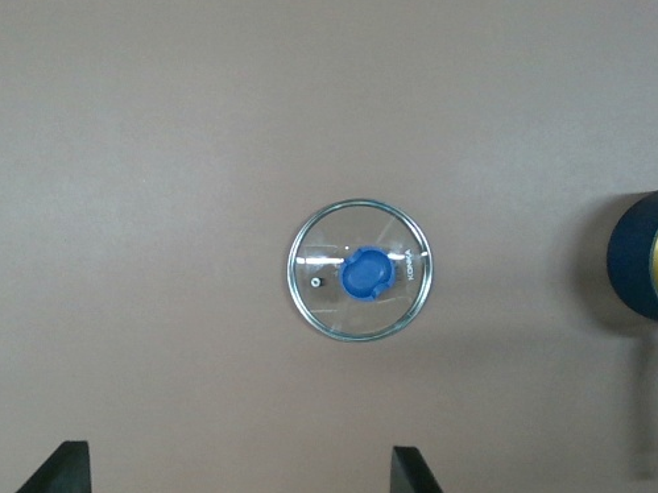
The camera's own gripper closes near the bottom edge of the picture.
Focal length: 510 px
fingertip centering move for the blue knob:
right by 11.2 cm, up by 3.7 cm
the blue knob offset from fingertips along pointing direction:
39.7 cm
